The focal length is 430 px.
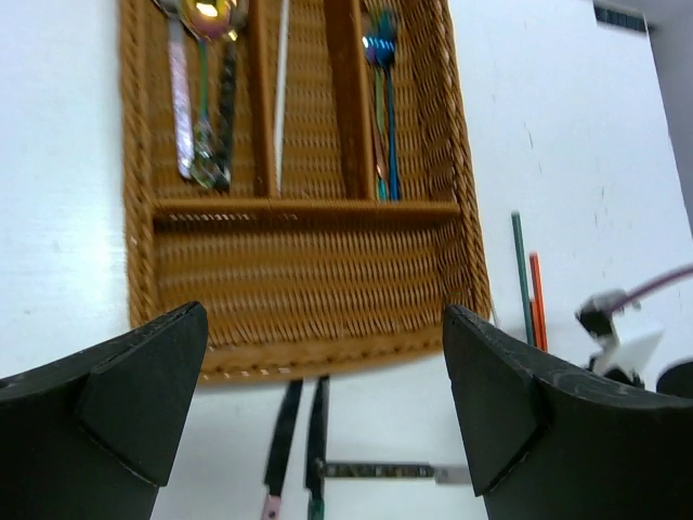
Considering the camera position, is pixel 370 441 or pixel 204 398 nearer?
pixel 204 398

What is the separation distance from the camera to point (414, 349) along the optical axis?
13.72 inches

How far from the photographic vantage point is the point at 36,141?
32.7cm

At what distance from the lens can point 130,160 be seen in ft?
0.955

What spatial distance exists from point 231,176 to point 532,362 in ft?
1.056

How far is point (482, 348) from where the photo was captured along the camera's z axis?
0.107 metres

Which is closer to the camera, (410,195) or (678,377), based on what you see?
(678,377)

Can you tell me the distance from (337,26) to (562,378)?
1.360 ft

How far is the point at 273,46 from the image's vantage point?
40.1 cm

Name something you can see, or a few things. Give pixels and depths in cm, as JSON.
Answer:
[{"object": "white chopstick", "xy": [283, 88], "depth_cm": 39.6}]

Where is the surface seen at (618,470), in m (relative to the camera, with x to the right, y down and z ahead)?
(0.038, 0.028, 0.057)

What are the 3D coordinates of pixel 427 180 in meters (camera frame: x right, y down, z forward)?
(0.092, -0.087, 0.439)

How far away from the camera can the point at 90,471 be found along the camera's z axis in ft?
0.267

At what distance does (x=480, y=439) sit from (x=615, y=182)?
57.6 cm

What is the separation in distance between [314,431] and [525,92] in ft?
1.527

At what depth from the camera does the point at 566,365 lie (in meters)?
0.091

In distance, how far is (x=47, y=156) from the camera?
328 mm

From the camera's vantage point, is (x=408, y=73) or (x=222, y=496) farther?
(x=408, y=73)
